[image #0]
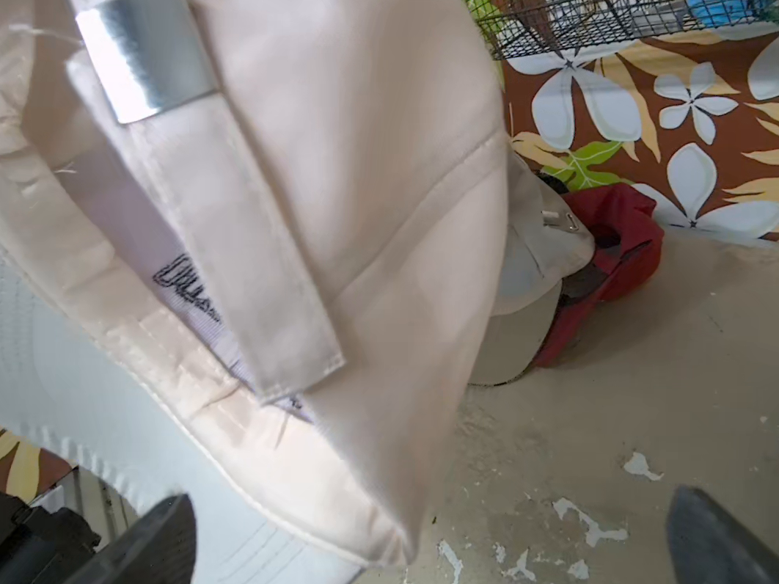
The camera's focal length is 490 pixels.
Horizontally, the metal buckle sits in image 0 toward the left.
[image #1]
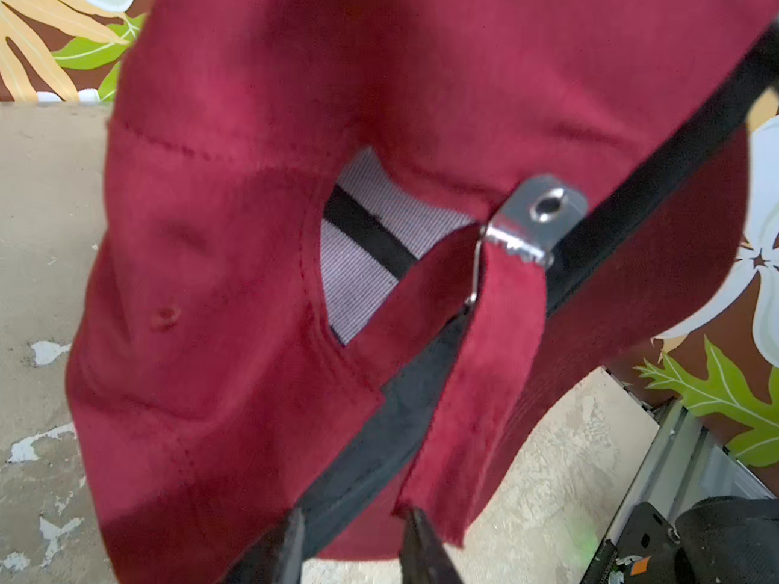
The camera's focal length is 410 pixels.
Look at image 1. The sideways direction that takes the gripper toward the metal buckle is right.
